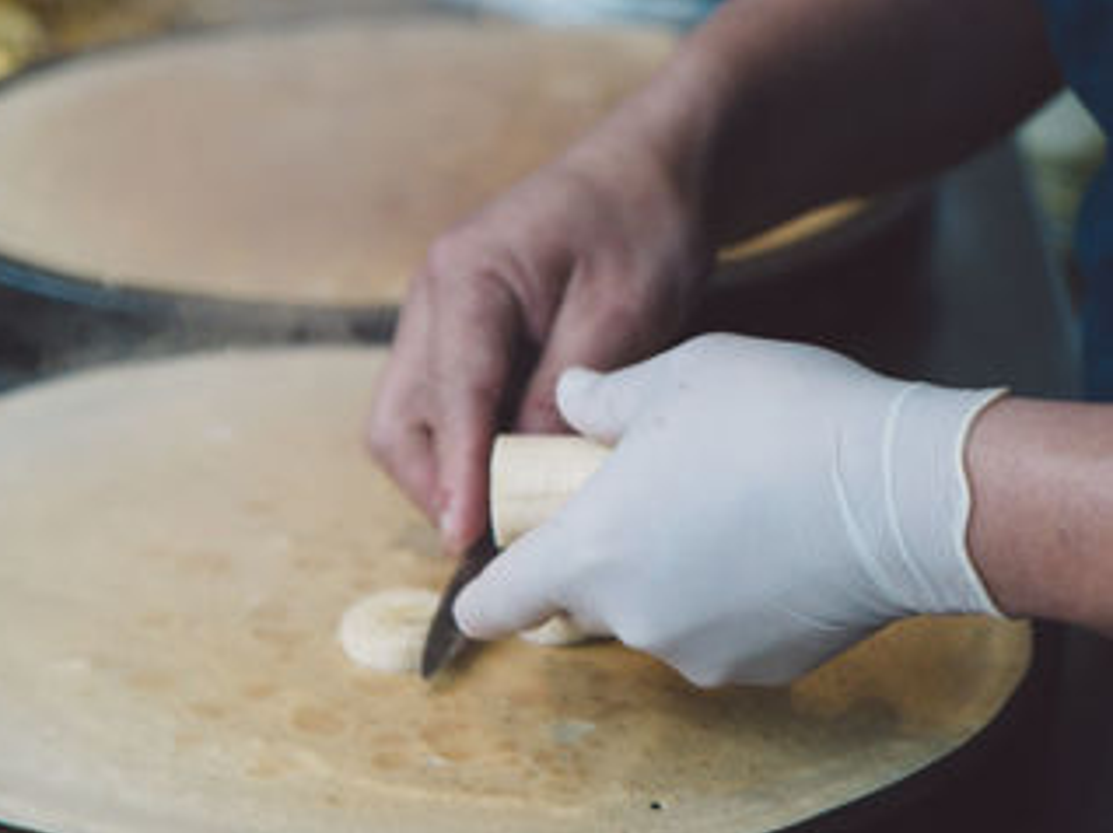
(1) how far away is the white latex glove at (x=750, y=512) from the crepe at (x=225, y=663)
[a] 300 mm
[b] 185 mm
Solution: b
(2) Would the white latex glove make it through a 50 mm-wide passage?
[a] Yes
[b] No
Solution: b
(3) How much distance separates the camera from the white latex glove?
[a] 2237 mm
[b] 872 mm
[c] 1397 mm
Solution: b
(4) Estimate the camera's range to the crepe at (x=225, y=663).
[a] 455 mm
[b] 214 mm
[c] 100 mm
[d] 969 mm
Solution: d
